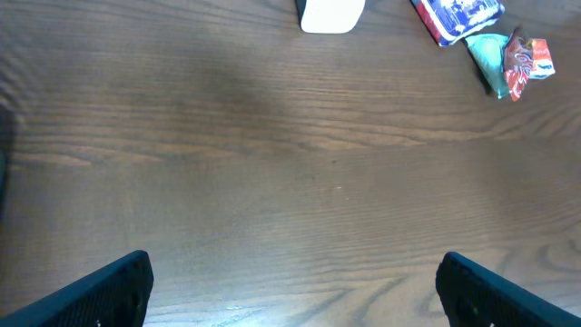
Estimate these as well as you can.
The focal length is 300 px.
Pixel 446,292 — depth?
Maybe 9.0 centimetres.
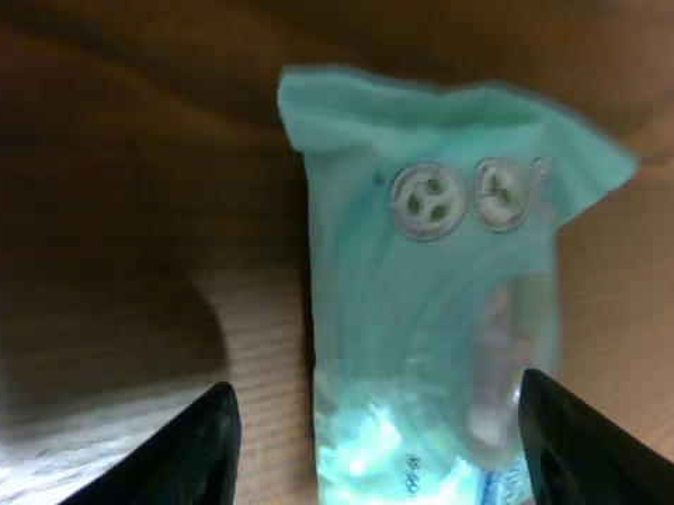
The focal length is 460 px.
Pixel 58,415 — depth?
Maybe 9.7 centimetres.
